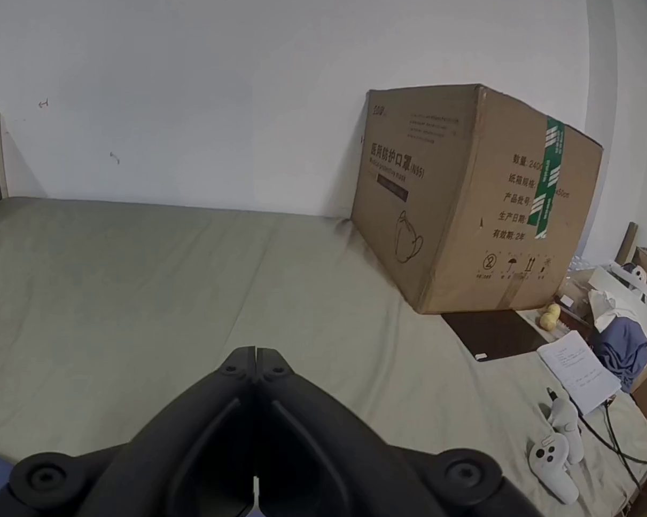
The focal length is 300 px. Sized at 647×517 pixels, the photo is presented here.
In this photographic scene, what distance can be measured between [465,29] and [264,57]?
0.853 metres

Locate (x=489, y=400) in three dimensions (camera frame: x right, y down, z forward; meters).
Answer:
(0.303, 0.251, 0.464)

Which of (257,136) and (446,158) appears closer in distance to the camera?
(446,158)

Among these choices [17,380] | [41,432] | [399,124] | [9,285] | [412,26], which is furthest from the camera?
[412,26]

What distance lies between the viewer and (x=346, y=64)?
941 millimetres

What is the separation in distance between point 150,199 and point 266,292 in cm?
70.5

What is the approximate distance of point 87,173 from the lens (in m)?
0.885

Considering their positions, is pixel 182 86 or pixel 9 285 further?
pixel 182 86

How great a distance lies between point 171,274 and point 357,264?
0.489 metres

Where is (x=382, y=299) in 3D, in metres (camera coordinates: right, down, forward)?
(0.140, 0.095, 0.709)

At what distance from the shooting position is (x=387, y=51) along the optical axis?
94.3cm

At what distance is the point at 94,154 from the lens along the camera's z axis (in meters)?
0.860

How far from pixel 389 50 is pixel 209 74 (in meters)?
0.670

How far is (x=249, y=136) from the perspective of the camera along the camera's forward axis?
0.987 meters

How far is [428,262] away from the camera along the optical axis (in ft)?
2.191

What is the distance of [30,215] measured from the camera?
0.693 metres

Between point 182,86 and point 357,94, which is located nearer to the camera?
point 182,86

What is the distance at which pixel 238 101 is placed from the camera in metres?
0.919

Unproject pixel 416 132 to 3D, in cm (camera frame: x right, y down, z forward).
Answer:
(24.9, -30.9, 71.7)

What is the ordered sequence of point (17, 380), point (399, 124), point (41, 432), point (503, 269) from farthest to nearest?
point (399, 124) > point (503, 269) > point (17, 380) > point (41, 432)

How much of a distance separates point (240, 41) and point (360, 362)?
3.317ft

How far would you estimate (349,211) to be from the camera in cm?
121.4

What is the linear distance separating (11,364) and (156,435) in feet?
1.619
